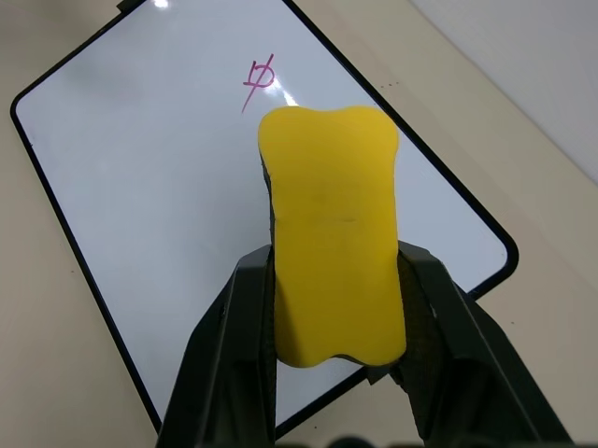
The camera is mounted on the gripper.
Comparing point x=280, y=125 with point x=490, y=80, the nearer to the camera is point x=280, y=125.
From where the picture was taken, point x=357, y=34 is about 225 mm away.
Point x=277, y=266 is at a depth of 86 mm.
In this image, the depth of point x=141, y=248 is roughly 210 mm.
